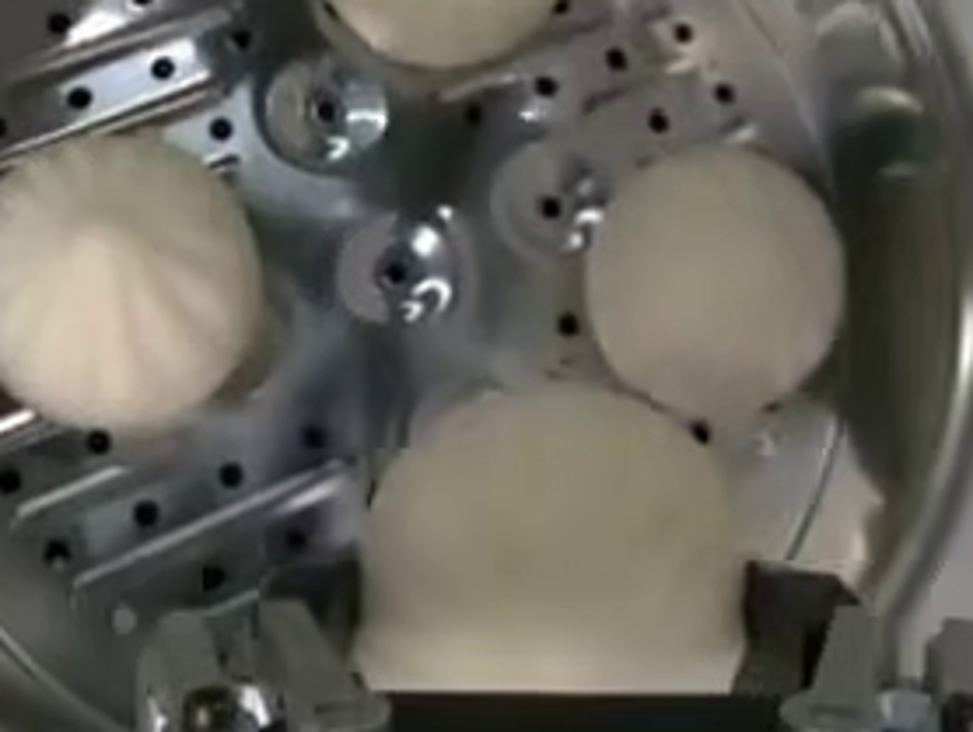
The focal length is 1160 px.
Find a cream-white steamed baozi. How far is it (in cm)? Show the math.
Position in the image: (113, 274)
Opposite edges: (110, 138), (110, 429)
Span in the image = 429 - 138 = 291 px
Physical span ≈ 7.2 cm
Distance from the camera = focal length × physical span / span in the image = 1160 × 7.2 / 291 = 28.7 cm
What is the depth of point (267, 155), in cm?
33.5
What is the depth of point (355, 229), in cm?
33.7
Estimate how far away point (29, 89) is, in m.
0.325
